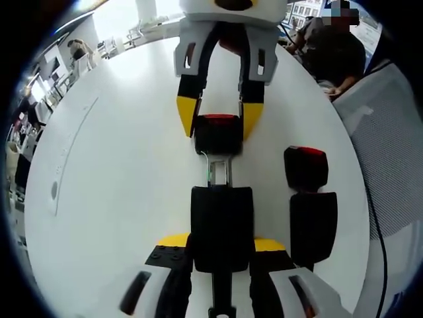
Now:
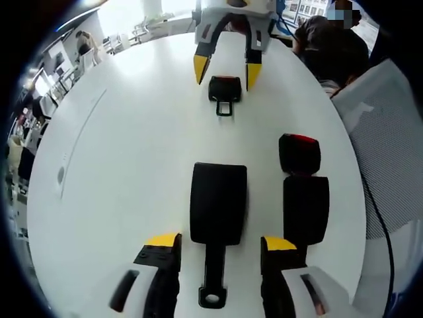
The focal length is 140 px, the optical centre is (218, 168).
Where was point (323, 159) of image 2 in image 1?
[330, 171]
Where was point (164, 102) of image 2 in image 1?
[159, 111]
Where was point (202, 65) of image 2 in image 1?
moved
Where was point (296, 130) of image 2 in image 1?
[300, 140]
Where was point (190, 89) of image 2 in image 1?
hidden
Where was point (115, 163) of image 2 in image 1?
[108, 180]
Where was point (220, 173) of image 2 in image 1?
[224, 196]
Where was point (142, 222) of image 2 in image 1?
[141, 246]
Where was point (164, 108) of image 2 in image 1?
[159, 118]
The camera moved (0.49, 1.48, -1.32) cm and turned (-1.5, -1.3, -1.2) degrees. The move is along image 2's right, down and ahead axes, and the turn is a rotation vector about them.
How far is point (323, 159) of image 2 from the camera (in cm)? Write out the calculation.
Same point in image 1: (330, 171)
Lens distortion: too large to triangulate
Depth ≈ 16.1 cm
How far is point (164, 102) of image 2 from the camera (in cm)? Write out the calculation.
Same point in image 1: (159, 111)
Lens distortion: too large to triangulate
Depth ≈ 18.8 cm
